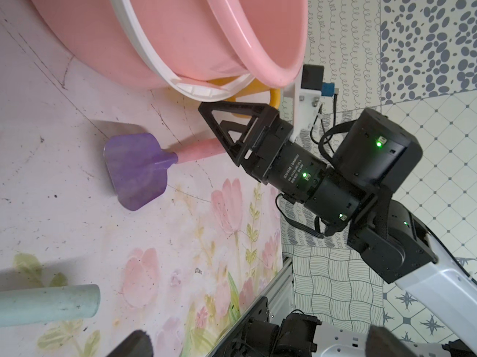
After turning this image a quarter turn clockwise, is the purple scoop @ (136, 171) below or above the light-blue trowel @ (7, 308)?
Below
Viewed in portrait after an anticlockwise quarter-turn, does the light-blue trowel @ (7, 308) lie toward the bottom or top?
Bottom
